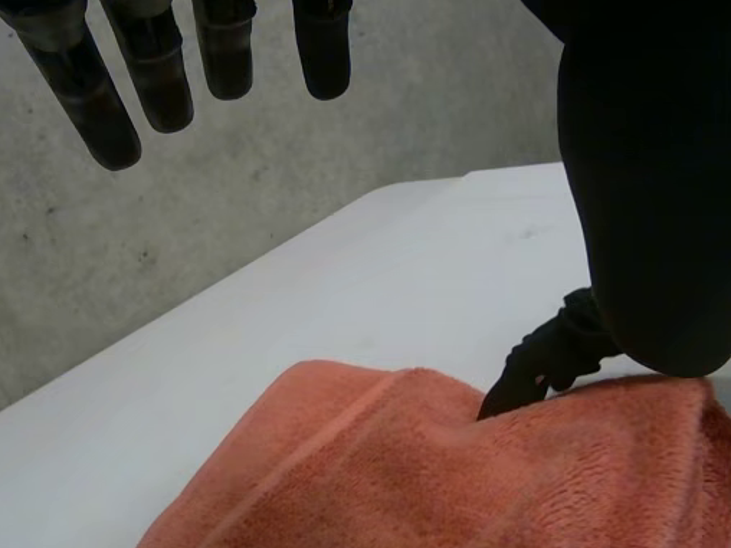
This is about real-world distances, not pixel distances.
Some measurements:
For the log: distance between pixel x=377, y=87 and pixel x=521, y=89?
50.3 cm
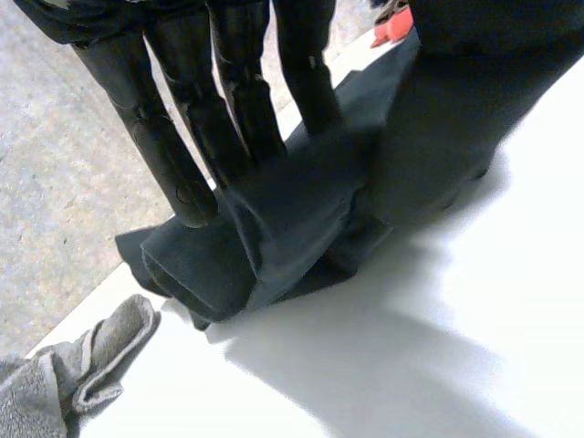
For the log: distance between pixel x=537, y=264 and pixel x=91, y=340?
37.7 cm
